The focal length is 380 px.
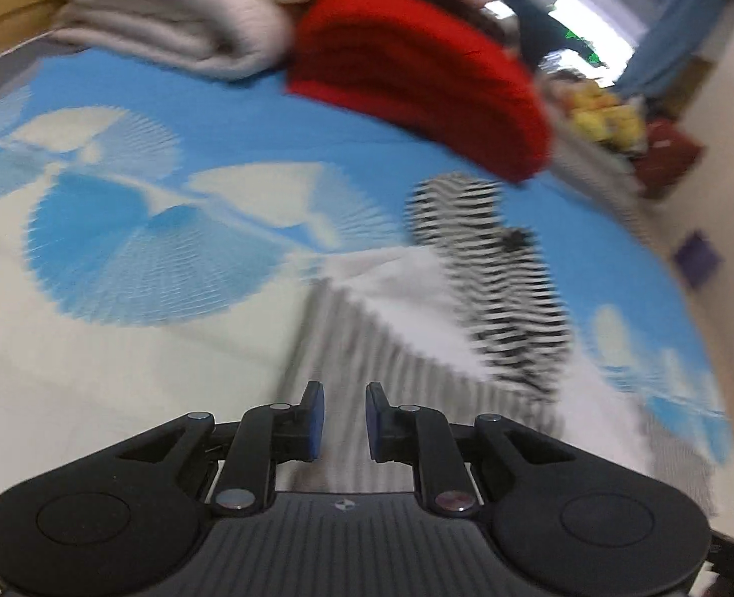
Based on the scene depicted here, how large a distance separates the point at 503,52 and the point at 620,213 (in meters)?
0.923

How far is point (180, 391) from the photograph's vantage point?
232 millimetres

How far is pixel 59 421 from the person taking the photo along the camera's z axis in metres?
0.175

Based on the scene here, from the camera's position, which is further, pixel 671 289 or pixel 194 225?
pixel 671 289

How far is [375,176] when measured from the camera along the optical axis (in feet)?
1.706

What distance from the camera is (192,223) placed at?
323 millimetres

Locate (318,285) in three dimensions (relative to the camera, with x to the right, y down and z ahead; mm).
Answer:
(-45, -12, 341)

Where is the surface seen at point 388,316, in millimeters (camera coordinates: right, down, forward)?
(20, 17, 349)

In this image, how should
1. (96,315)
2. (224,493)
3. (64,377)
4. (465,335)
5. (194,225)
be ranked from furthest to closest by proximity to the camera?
(465,335)
(194,225)
(96,315)
(64,377)
(224,493)

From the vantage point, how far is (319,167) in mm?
471

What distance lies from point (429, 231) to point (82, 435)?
1.425 ft

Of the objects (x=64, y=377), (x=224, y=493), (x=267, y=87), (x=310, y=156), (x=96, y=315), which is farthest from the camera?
(x=267, y=87)

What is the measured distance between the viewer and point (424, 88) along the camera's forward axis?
0.603 meters

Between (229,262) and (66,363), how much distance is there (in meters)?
0.167

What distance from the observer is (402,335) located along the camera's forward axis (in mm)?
341

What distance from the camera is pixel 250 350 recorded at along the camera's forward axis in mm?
276

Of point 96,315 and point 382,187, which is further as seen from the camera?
point 382,187

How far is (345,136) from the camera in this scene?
1.860ft

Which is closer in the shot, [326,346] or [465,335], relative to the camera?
[326,346]

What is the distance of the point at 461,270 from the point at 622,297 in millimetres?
511

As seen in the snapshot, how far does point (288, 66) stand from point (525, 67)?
577 millimetres

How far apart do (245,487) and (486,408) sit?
12.13 inches

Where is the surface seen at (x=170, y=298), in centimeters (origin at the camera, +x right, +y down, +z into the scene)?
(-15.6, 0.0, 27.0)
